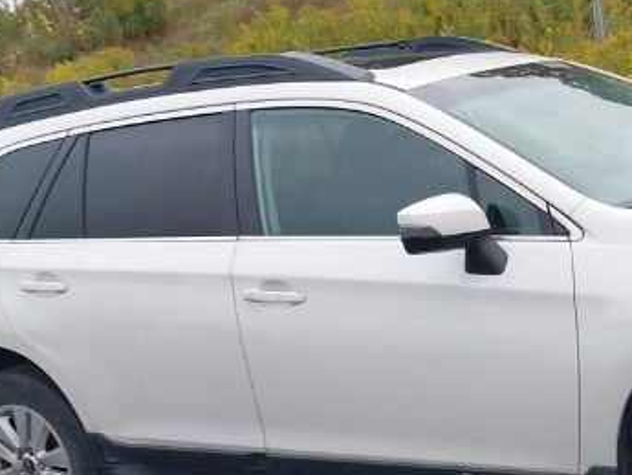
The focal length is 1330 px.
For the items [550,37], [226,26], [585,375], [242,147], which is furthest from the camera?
[226,26]

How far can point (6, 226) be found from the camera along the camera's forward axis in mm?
5517

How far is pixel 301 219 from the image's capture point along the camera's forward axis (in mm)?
4629

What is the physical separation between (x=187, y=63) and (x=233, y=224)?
2.71ft

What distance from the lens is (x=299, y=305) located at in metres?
4.50

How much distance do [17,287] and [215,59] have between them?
1198 mm

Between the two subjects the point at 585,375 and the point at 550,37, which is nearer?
the point at 585,375

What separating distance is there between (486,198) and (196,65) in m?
1.46

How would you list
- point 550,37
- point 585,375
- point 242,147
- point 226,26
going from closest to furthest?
point 585,375, point 242,147, point 550,37, point 226,26

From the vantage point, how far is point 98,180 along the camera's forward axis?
5.26 meters

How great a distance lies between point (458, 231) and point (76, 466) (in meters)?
2.14

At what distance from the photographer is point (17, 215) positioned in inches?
216

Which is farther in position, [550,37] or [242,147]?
[550,37]

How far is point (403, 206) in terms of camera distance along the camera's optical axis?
4399mm

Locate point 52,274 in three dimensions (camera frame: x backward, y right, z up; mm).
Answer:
(-5216, -1007, -144)

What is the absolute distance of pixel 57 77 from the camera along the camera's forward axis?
15473mm

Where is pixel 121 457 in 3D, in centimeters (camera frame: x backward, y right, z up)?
(-513, -74, -84)

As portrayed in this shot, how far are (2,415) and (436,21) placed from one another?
354 inches

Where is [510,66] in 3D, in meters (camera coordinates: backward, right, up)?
(-5.05, 0.74, 0.65)

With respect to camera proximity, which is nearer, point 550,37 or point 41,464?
point 41,464

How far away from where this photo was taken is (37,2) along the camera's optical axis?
2193 cm

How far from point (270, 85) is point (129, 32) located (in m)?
16.6

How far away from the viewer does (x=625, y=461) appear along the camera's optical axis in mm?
3948
